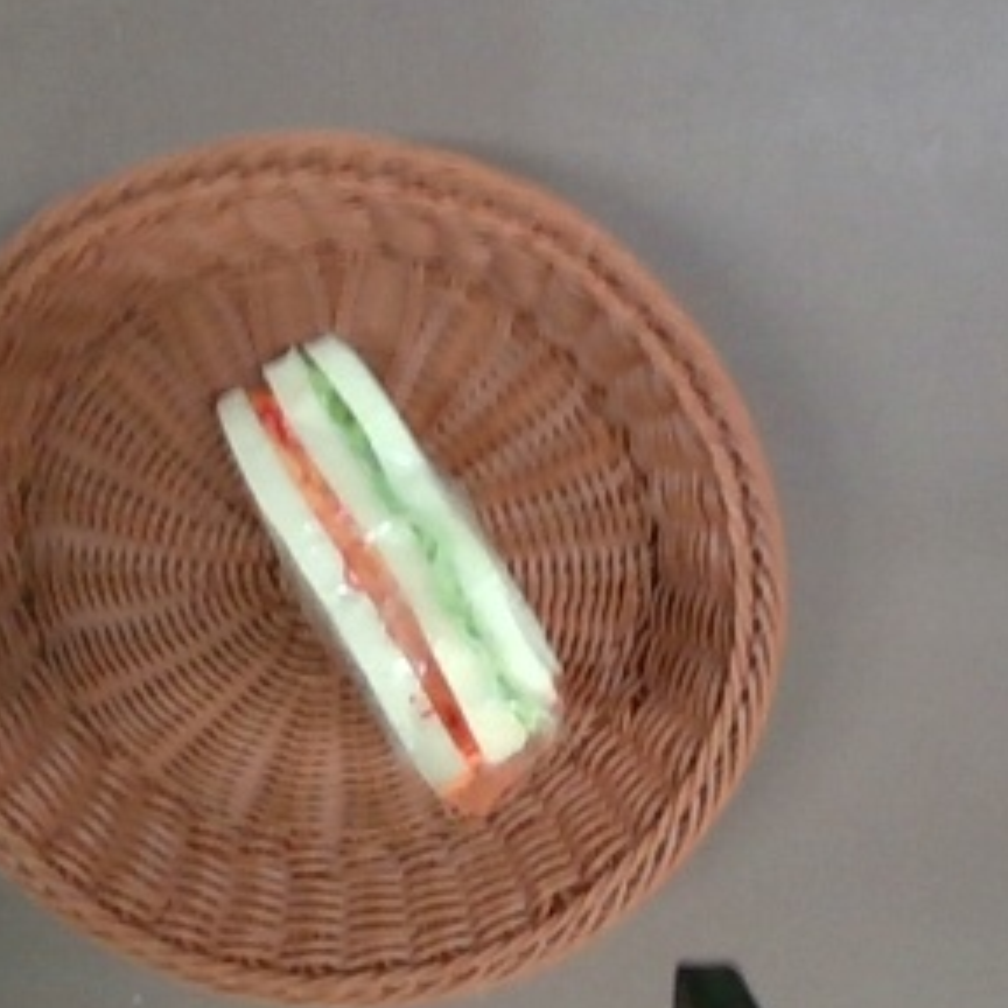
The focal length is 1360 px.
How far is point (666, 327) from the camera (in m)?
0.41
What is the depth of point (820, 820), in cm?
50.8
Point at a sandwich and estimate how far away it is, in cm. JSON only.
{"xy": [390, 572], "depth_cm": 38.6}
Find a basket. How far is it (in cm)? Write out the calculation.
Position in the image: (68, 789)
Opposite edges: (187, 155), (465, 989)
Size in pixels = √((465 − 187)² + (989 − 155)²) = 879 px
True size ≈ 28.8 cm
Depth = focal length × true size / size in pixels = 1360 × 28.8 / 879 = 44.6 cm
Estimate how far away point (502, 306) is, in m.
0.45
